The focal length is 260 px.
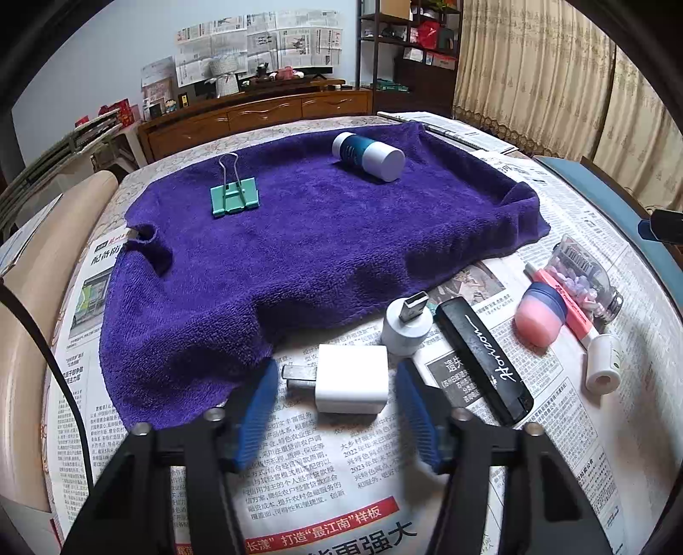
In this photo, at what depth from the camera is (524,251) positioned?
0.188 meters

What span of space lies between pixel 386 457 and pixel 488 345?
0.077 metres

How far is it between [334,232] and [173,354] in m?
0.135

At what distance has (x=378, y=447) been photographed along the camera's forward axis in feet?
0.335

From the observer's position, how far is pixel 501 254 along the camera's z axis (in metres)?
0.180

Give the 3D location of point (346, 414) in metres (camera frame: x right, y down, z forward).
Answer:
(0.004, 0.054, 0.112)

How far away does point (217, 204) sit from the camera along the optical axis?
0.201 m

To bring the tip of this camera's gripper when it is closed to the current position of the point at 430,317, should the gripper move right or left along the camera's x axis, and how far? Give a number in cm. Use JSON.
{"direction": "right", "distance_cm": 4.4}

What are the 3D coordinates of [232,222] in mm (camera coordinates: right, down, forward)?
(-86, -62, 198)

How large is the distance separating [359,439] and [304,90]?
7.281ft

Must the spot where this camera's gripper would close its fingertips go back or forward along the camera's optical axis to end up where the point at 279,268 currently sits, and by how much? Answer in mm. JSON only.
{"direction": "forward", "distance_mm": 33}

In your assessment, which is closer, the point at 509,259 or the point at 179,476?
the point at 179,476

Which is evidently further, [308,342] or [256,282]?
[256,282]

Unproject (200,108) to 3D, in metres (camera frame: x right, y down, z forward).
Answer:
(-0.958, -1.327, 1.303)

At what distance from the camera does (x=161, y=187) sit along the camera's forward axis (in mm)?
200

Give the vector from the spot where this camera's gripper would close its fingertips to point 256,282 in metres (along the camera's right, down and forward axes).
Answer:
(-0.049, -0.044, 0.025)

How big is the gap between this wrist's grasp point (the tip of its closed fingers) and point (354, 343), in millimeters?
15

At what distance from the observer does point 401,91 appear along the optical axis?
180.4 centimetres

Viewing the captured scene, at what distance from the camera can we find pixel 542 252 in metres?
0.189

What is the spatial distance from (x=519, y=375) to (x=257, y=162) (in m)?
0.293

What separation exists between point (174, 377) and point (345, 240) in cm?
13.8

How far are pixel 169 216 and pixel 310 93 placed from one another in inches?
78.70

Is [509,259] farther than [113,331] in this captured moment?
Yes

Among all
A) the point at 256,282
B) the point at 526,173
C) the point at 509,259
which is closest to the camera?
the point at 256,282

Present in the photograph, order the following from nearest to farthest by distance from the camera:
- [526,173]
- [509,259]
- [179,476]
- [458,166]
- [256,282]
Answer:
1. [179,476]
2. [256,282]
3. [509,259]
4. [458,166]
5. [526,173]

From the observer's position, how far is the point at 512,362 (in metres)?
0.126

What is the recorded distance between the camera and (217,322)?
0.328 feet
